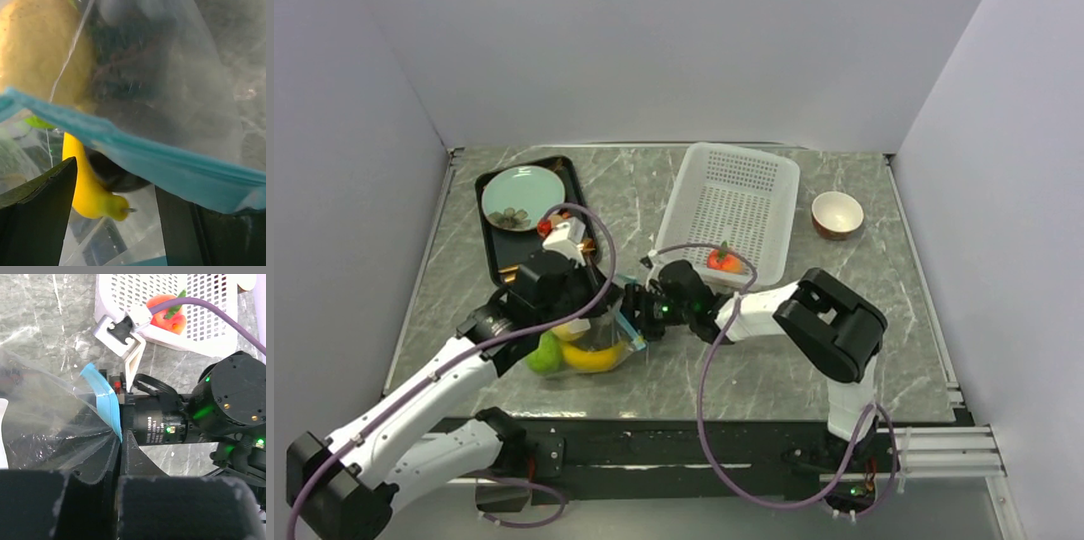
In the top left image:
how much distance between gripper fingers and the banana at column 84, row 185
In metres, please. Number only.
0.035
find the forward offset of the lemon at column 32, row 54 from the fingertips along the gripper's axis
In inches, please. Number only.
1.8
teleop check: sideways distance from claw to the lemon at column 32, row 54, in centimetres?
5.1 to the left
